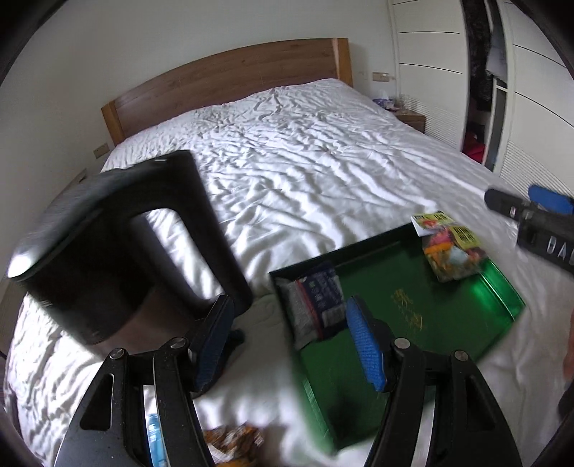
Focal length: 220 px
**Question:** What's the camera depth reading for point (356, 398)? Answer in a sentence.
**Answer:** The z-distance from the camera to point (356, 398) is 7 inches.

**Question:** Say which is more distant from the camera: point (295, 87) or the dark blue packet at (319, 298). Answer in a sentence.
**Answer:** Between point (295, 87) and the dark blue packet at (319, 298), the object deeper in the scene is point (295, 87).

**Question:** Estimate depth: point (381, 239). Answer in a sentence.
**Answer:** The picture puts point (381, 239) at a depth of 11 inches.

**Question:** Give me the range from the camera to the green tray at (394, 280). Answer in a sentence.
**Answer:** The estimated depth of the green tray at (394, 280) from the camera is 10 inches.

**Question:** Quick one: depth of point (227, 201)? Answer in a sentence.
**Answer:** The depth of point (227, 201) is 17 inches.

